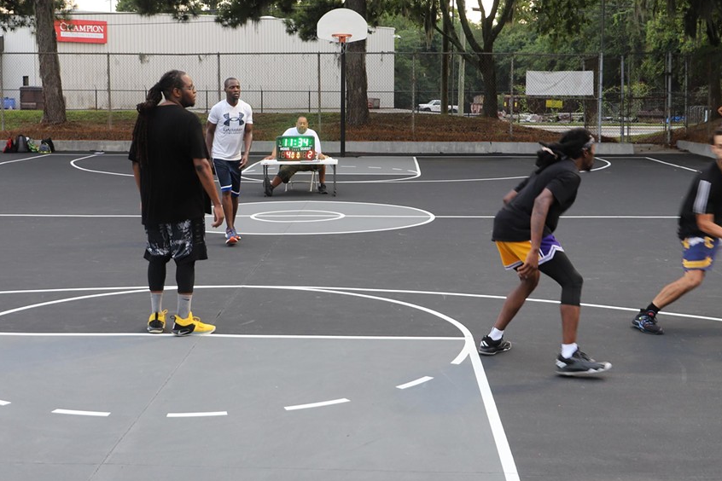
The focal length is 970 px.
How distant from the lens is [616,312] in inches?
321

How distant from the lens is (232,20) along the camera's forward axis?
31446mm

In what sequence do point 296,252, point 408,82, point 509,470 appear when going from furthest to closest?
point 408,82, point 296,252, point 509,470

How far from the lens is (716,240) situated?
7498 millimetres

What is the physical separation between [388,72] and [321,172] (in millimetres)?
33335

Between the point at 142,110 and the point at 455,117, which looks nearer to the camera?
the point at 142,110

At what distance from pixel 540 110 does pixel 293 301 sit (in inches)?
1030

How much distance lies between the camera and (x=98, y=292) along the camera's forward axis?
8.77 meters

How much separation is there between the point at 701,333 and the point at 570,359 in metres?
1.74

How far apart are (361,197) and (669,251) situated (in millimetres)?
6557

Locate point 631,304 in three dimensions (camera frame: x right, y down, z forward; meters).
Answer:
(2.32, 0.55, 8.45)

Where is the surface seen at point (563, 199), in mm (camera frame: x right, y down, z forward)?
(1262, -260, 6103)

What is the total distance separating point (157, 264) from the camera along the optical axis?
7.12m

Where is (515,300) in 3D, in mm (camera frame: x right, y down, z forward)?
(1022, 397, 6531)

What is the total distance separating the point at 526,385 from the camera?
6.10 metres

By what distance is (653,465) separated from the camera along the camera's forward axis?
481cm

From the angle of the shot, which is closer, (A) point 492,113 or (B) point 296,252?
(B) point 296,252

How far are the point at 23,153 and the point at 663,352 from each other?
79.7ft

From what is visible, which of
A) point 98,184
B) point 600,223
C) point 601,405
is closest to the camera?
point 601,405

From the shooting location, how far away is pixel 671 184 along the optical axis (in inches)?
753

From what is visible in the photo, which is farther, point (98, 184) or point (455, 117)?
point (455, 117)

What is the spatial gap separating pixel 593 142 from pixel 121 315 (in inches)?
156

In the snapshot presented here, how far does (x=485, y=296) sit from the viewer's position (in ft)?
28.7
